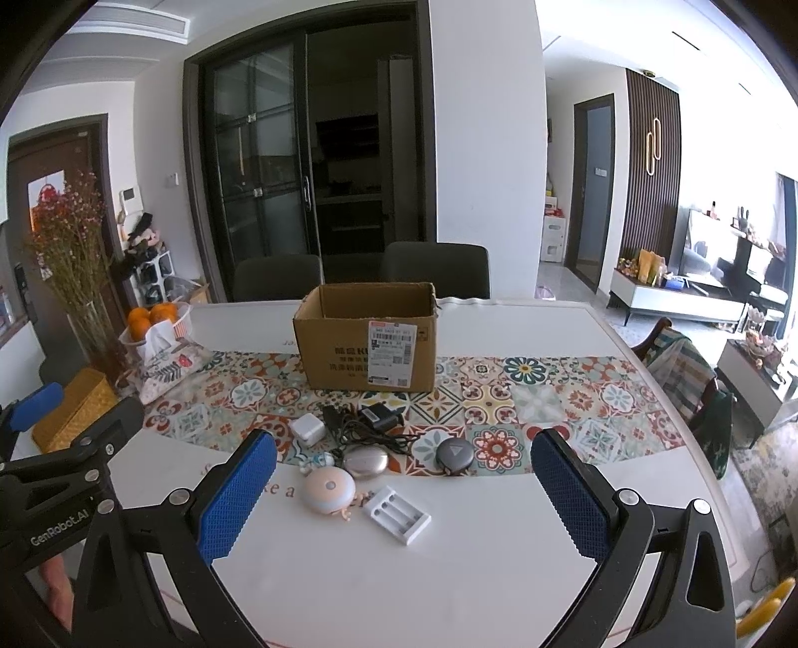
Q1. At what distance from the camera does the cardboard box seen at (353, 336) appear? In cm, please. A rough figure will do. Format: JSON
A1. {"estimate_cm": 49}

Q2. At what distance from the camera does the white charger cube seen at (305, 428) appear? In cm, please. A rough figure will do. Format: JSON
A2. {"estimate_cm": 44}

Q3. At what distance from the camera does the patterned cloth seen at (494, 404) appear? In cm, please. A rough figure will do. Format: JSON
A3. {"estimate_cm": 52}

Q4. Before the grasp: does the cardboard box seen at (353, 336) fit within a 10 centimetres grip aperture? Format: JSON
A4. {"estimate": false}

